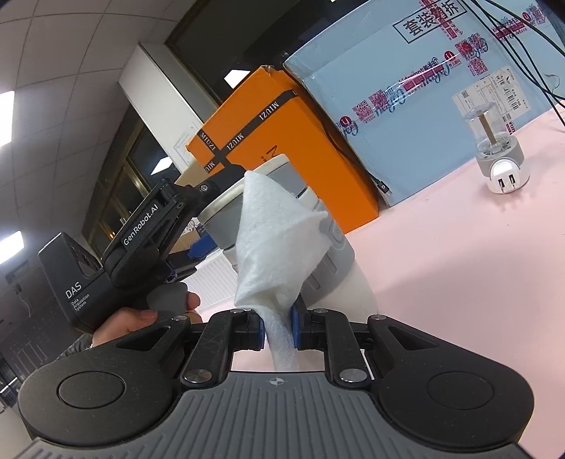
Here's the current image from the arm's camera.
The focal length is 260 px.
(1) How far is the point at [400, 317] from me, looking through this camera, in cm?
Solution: 18.8 centimeters
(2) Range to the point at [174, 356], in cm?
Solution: 7.0 centimeters
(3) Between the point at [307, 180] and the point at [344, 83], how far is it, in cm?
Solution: 16.8 centimeters
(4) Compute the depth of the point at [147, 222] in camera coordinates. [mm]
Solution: 153 millimeters
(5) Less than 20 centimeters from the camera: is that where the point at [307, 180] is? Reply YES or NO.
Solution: NO
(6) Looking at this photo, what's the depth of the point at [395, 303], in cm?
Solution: 20.9 centimeters
